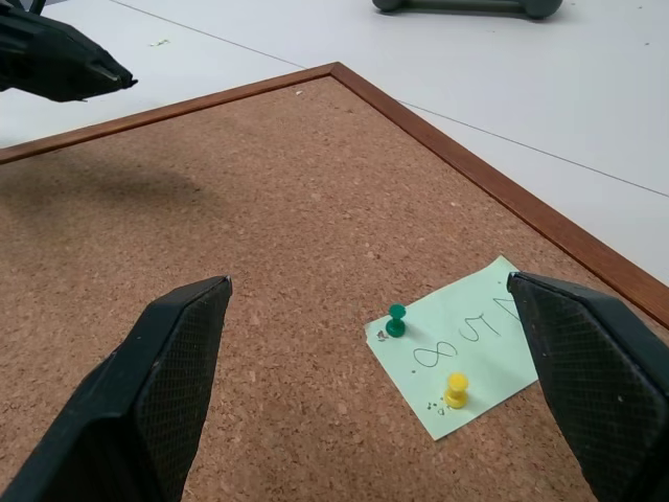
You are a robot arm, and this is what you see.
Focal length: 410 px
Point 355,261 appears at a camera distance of 191 mm.
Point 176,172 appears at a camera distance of 252 mm.
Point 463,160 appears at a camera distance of 241 mm.
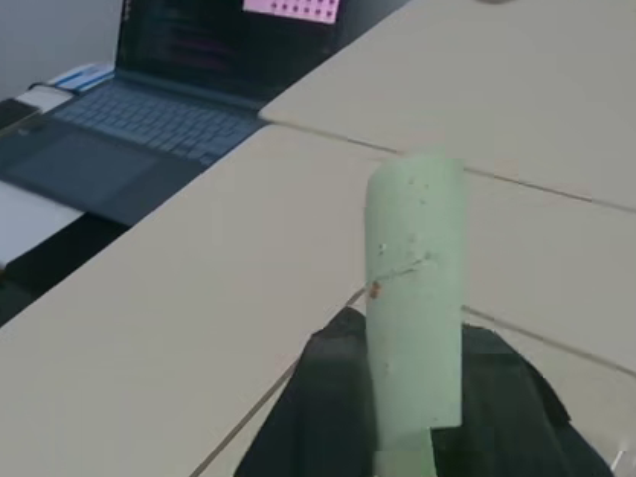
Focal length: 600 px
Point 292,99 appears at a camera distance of 462 mm.
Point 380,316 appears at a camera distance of 76 mm.
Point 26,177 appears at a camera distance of 645 mm.
